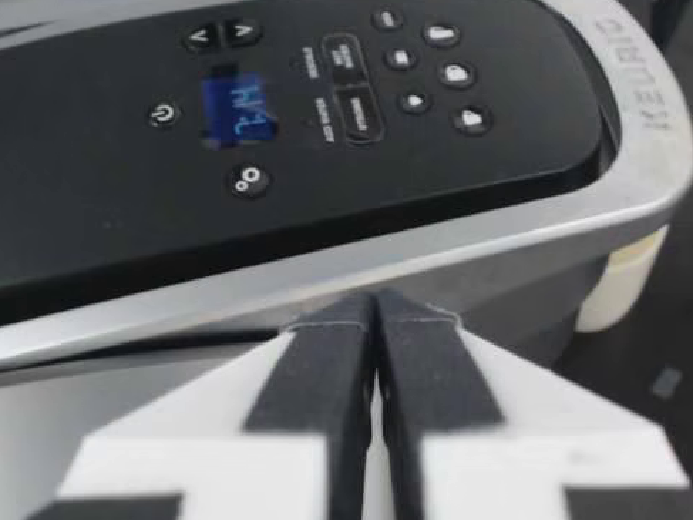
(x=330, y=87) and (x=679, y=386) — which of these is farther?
(x=679, y=386)

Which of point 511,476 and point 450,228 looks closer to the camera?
point 511,476

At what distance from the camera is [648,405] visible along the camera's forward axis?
0.477 m

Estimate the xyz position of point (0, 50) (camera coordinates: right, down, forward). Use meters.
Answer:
(-0.095, -0.057, 0.253)

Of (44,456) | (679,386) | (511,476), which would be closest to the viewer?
(511,476)

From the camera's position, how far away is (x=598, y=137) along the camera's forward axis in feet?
0.761

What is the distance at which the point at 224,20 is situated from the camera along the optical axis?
25.0 cm

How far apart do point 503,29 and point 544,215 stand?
6.1 cm

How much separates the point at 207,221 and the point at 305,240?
0.023 m

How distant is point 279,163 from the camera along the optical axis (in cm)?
22.3

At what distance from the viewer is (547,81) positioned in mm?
240

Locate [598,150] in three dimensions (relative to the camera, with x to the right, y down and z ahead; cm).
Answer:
(6.5, -2.8, 23.1)

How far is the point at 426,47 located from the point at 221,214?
0.244 feet

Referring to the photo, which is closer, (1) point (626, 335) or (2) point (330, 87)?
(2) point (330, 87)

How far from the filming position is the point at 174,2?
261mm

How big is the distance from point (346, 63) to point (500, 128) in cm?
4.4

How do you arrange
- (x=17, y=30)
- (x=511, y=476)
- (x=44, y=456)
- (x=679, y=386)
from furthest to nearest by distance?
(x=679, y=386) > (x=17, y=30) > (x=44, y=456) > (x=511, y=476)

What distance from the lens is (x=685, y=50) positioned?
1.922 ft

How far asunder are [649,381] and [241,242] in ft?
1.105

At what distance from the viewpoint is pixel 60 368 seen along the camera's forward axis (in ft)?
0.683

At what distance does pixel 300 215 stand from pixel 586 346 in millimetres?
324

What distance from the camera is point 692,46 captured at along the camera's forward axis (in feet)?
1.918

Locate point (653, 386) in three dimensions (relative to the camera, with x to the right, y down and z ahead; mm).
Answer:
(165, 68, 481)
